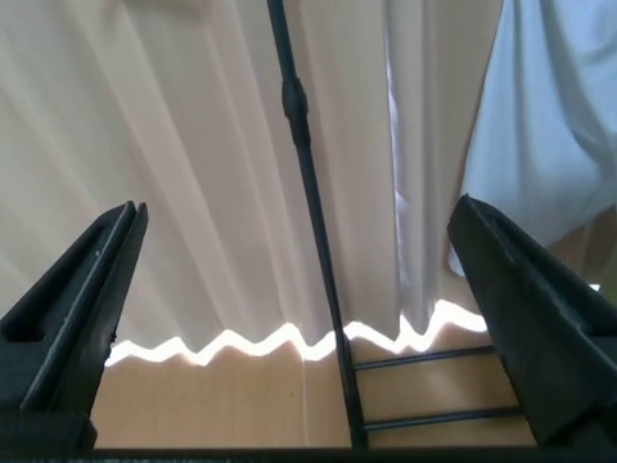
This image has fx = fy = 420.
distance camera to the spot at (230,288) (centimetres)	115
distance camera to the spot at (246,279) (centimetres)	113
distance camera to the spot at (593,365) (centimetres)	10
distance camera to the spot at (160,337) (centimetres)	131
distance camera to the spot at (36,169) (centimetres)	87
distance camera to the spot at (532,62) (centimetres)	71
